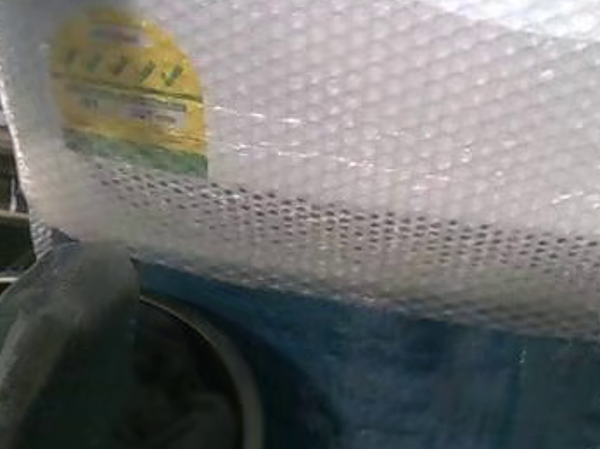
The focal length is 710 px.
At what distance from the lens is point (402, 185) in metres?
0.329

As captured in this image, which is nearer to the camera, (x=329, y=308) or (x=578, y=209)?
(x=578, y=209)

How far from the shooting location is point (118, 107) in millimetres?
351

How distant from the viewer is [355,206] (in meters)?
0.343

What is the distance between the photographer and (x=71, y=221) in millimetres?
419

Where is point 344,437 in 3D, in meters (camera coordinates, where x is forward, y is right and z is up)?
(0.431, 0.028, -0.131)

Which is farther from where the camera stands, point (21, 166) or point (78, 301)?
point (21, 166)

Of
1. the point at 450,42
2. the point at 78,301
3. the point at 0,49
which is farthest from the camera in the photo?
the point at 0,49

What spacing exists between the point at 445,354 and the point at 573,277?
0.088m

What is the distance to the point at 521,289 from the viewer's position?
13.67 inches

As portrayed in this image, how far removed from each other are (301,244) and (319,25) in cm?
11.9

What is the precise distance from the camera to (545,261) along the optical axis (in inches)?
13.16

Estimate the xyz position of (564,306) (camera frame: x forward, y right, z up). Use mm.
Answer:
(348, 133, -41)

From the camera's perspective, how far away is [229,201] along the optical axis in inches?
14.35

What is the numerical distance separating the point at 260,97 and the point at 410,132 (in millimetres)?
71

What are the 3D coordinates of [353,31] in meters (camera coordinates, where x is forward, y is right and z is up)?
(0.294, 0.023, 0.082)

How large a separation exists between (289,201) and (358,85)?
75 mm

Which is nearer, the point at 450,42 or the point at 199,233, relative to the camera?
the point at 450,42

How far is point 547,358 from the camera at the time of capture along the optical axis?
1.247ft

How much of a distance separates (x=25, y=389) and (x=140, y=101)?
29.5cm

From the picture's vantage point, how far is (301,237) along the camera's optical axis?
36.4 cm

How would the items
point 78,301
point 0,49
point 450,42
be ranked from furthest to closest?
1. point 0,49
2. point 450,42
3. point 78,301

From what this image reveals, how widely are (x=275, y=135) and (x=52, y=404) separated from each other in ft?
0.896
